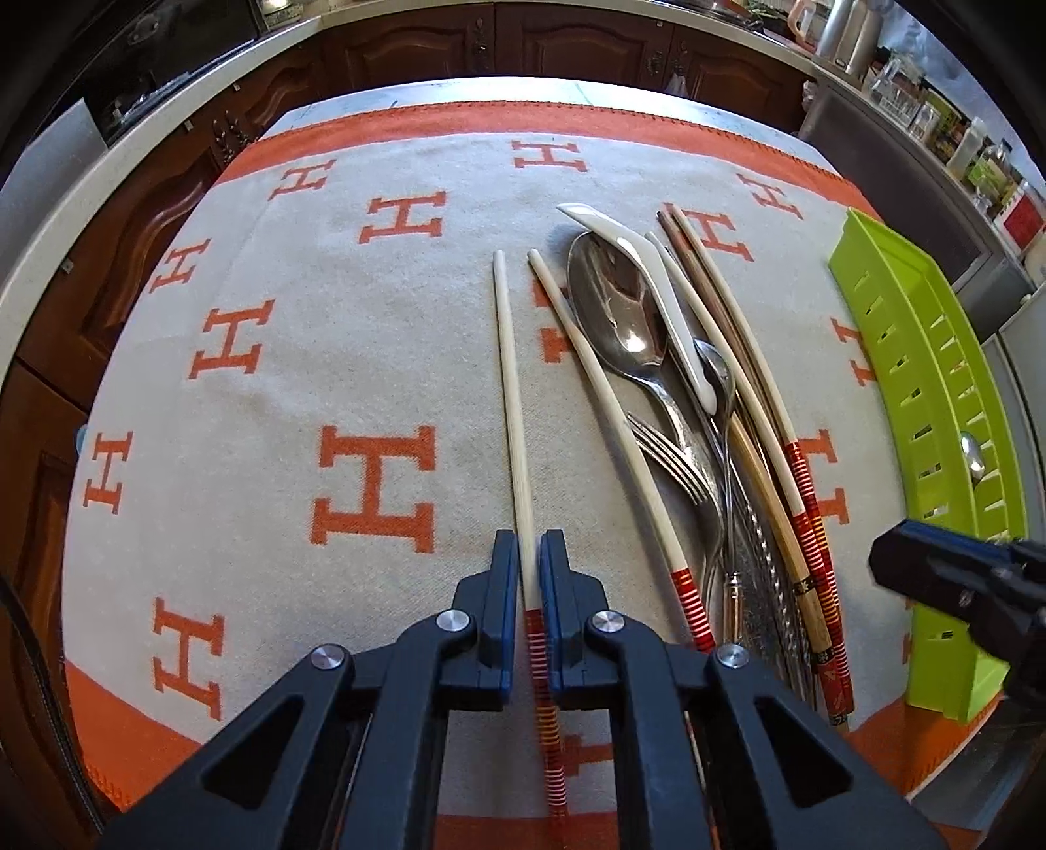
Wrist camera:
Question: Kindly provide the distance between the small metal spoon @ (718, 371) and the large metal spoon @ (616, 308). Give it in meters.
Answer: 0.046 m

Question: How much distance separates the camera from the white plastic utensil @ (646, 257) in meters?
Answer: 0.148 m

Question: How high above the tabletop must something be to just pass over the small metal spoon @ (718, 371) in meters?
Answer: 0.018 m

